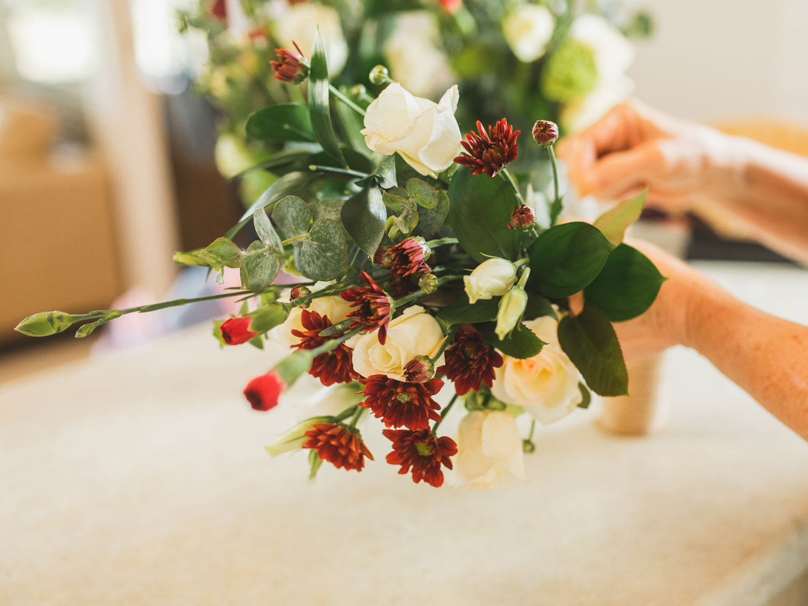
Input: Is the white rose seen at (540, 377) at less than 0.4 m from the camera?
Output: nope
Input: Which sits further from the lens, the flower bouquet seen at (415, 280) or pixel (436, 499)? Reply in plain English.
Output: Of pixel (436, 499) and the flower bouquet seen at (415, 280), the one sitting further away is pixel (436, 499).
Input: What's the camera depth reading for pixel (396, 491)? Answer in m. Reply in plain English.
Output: Pixel (396, 491) is at a depth of 0.876 m.
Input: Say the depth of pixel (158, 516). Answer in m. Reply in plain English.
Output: Looking through the camera, pixel (158, 516) is about 0.848 m away.
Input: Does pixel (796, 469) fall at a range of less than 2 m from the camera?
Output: yep
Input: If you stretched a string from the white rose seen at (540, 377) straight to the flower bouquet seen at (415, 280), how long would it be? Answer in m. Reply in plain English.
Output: The distance separating the white rose seen at (540, 377) and the flower bouquet seen at (415, 280) is roughly 0.099 m.
